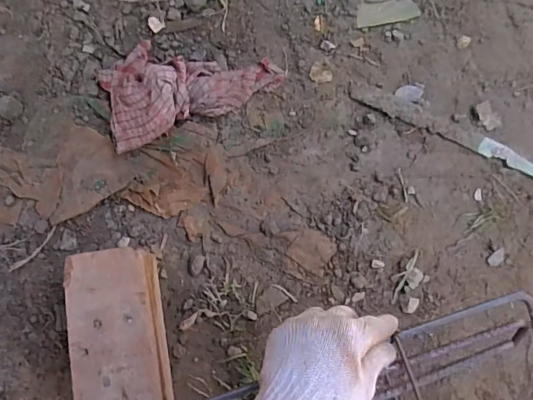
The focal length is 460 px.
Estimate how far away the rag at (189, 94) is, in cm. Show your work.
Opposite edges: (112, 137), (283, 70)
Actual size: about 25.4 cm
Size in pixels = sqrt((283 - 112)^2 + (137 - 70)^2) = 184 px
Depth = focal length * actual size / size in pixels = 460 * 25.4 / 184 = 63.5 cm
